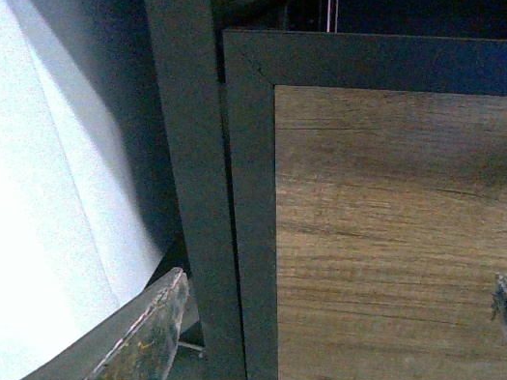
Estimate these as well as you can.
Distance from the fingertips to the wood-grain board @ [431, 258]: 8.3 in.
